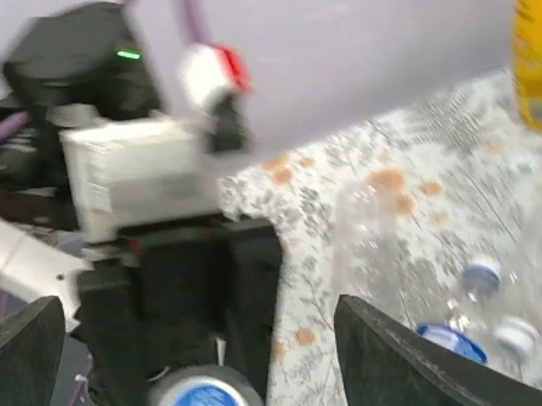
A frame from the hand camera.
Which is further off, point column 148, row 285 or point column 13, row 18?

Point column 13, row 18

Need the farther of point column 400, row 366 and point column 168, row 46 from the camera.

Point column 168, row 46

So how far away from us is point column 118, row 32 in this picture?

~239 mm

